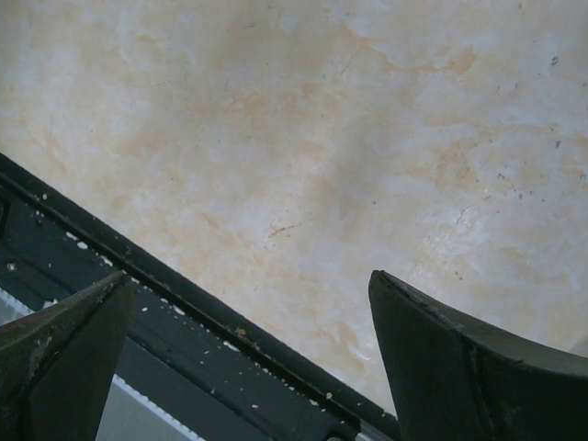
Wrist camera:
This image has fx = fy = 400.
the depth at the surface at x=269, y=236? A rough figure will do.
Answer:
The camera is 36 cm from the surface at x=269, y=236.
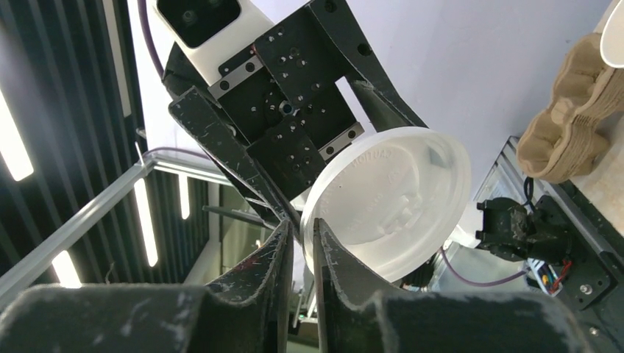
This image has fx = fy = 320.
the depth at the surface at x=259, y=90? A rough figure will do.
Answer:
The camera is 21 cm from the surface at x=259, y=90.
